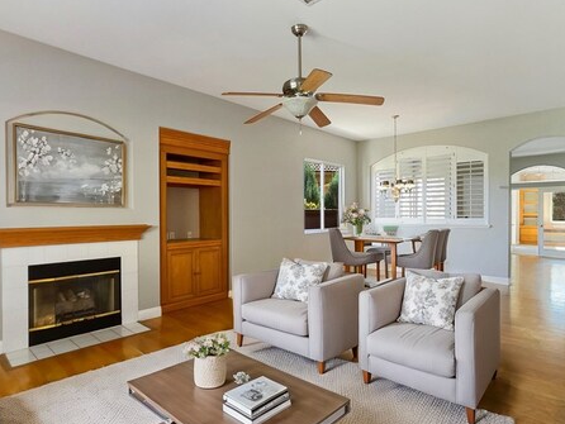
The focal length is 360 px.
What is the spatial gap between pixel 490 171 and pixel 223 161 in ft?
16.3

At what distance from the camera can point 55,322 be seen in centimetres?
364

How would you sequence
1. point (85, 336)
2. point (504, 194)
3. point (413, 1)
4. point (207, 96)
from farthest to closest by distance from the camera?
point (504, 194) → point (207, 96) → point (85, 336) → point (413, 1)

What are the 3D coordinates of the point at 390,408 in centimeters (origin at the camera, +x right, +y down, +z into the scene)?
(72, 133, 243)

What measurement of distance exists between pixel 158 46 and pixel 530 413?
4.35 m

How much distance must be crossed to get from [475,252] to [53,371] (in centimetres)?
706

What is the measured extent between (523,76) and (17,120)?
5740 millimetres

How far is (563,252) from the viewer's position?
10.4m

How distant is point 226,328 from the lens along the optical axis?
161 inches

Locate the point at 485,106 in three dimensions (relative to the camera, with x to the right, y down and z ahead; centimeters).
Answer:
(322, -166, 606)

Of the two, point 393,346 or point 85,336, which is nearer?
point 393,346

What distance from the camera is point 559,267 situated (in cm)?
859

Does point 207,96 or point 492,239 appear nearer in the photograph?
point 207,96

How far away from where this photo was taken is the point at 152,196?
4512mm

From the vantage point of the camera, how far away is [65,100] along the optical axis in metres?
3.73

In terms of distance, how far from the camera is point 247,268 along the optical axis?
228 inches

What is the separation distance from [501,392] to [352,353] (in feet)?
3.74

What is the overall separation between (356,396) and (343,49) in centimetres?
326

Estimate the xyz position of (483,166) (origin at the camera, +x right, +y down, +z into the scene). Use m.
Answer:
(3.74, -0.84, 7.08)

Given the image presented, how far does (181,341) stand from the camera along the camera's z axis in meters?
3.66

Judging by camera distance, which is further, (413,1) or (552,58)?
(552,58)

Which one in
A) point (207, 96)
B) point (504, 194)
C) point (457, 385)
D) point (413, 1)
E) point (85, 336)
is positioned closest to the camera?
point (457, 385)

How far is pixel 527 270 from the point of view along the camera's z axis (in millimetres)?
8326
